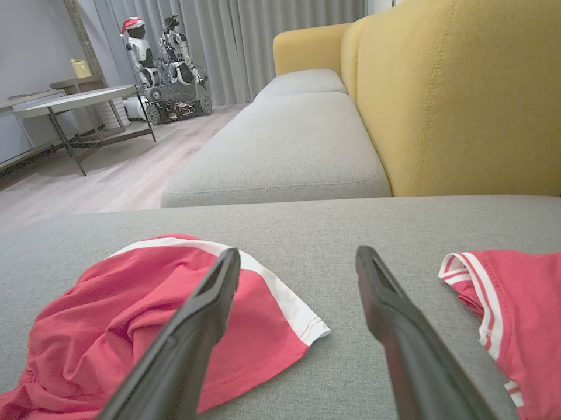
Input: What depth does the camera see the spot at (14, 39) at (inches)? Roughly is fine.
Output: That's 102 inches.
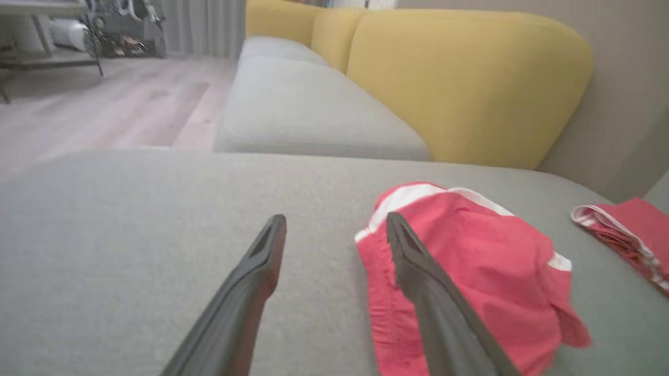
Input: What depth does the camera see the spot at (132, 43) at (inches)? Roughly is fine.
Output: That's 95 inches.
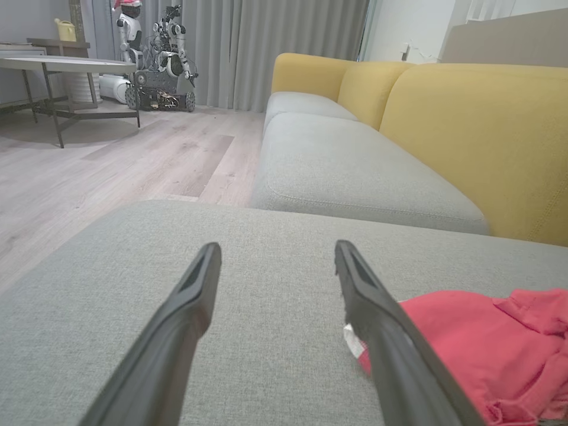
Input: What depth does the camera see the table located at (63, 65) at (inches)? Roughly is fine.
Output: That's 62 inches.
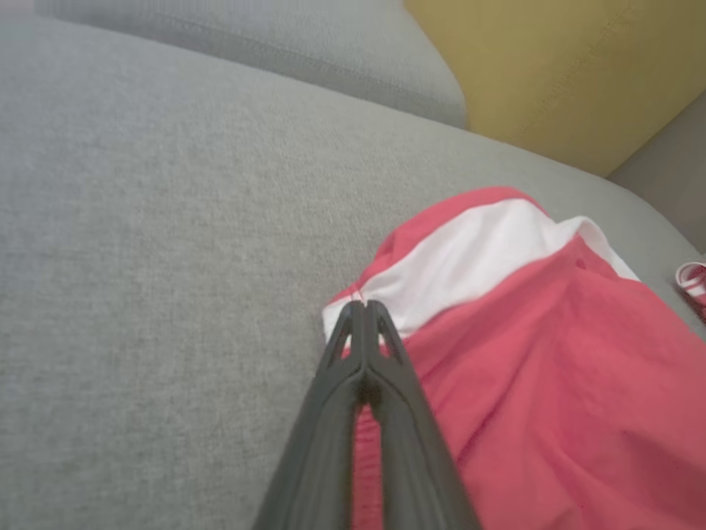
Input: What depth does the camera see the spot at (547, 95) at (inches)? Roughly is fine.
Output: That's 21 inches.
